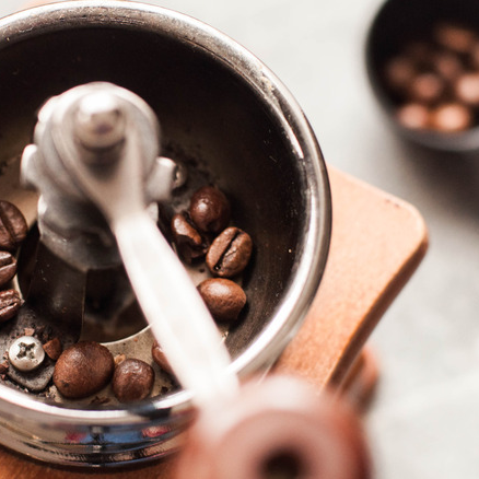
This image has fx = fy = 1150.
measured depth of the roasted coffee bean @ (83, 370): 19.7 centimeters
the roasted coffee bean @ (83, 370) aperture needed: 0.9 centimeters
